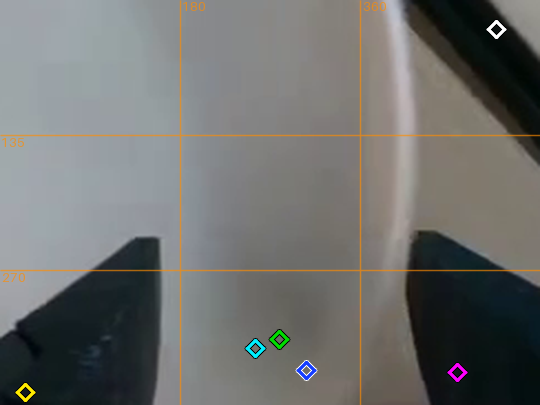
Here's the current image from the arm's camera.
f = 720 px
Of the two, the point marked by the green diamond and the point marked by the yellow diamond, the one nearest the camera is the point marked by the yellow diamond.
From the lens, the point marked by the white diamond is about 283 mm away.
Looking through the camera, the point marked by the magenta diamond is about 91 mm away.
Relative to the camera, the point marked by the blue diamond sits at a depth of 130 mm.
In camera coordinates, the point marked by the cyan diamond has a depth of 136 mm.
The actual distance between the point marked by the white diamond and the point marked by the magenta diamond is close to 221 mm.
